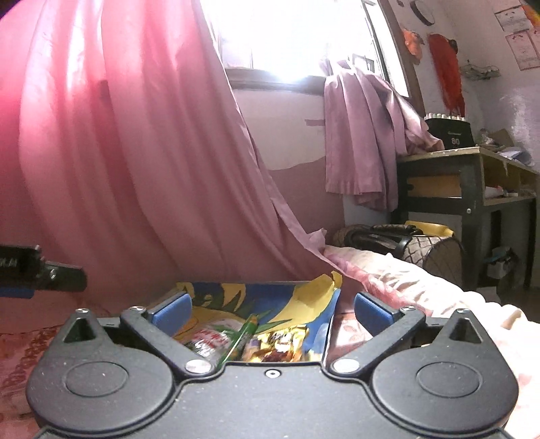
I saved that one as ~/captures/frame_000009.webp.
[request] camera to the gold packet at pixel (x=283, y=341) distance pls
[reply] 282 mm
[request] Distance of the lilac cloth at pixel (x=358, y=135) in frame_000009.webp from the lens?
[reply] 680 mm
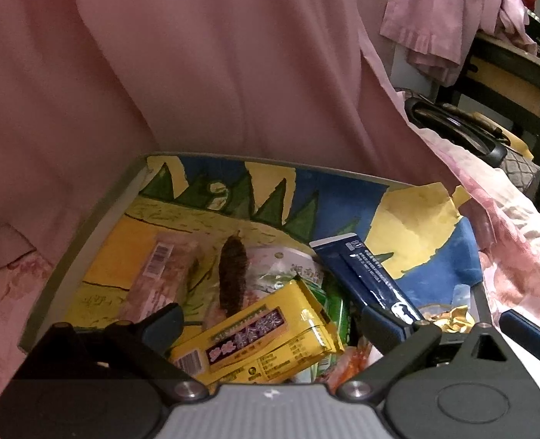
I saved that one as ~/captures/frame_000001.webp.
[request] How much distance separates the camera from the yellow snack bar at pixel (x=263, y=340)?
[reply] 147 mm
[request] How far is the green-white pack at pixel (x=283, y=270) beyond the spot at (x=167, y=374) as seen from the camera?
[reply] 156 mm
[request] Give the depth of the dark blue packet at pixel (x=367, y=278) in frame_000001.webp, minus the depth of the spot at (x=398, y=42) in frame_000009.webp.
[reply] -628 mm
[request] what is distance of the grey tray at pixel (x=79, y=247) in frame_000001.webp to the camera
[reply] 216 mm
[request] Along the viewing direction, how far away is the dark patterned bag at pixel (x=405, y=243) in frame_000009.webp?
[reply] 481 mm
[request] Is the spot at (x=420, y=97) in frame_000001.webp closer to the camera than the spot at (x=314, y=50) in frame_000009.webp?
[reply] Yes
